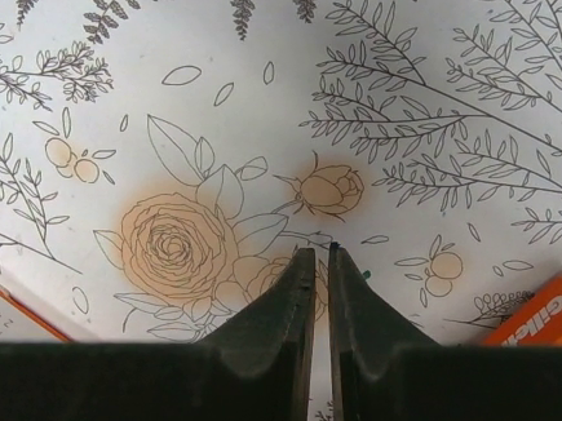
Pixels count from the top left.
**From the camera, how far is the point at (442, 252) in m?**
0.157

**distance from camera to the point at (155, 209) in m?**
0.170

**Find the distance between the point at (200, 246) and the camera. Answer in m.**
0.172

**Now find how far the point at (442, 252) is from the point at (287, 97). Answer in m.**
0.068

